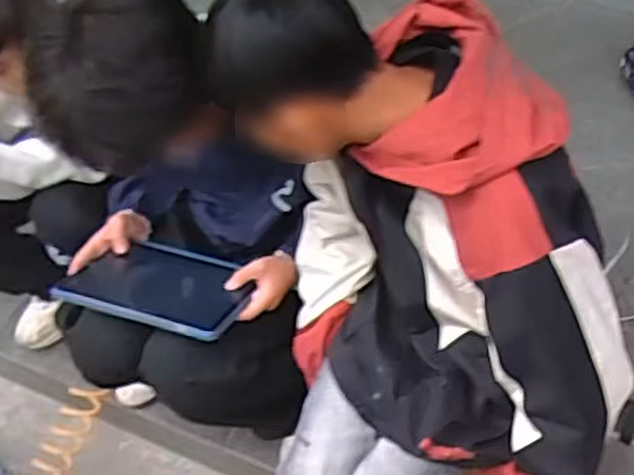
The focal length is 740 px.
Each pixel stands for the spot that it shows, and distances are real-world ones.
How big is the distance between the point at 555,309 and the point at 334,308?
1.225 ft

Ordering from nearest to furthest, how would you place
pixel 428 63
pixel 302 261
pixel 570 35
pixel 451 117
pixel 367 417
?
pixel 451 117 → pixel 428 63 → pixel 367 417 → pixel 302 261 → pixel 570 35

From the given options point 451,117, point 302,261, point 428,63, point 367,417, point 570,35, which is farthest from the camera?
point 570,35

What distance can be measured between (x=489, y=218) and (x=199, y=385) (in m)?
0.524

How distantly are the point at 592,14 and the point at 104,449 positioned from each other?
1.525 meters

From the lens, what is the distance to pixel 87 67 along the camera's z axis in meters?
0.829

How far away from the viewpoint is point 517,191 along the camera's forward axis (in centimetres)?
75.5

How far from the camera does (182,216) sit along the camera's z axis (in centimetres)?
125.9

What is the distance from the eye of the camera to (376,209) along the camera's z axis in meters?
0.921

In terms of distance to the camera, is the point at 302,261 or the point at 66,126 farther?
the point at 302,261

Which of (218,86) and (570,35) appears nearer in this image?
(218,86)

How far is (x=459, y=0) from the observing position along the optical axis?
2.729ft

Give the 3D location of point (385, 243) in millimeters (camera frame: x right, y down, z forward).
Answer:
(91, 8, 953)

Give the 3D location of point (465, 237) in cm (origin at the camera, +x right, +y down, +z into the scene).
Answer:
(16.3, 0.0, 79.1)

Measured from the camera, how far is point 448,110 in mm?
756

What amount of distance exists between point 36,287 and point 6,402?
1.175 feet

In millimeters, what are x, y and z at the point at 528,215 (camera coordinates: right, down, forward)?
(226, -23, 761)

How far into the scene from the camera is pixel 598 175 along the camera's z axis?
4.766 ft

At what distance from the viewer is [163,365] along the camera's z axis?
1.109m

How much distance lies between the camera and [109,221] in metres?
1.233

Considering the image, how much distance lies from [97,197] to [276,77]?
0.600m

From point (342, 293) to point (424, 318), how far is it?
15.1cm

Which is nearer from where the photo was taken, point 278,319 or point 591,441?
point 591,441
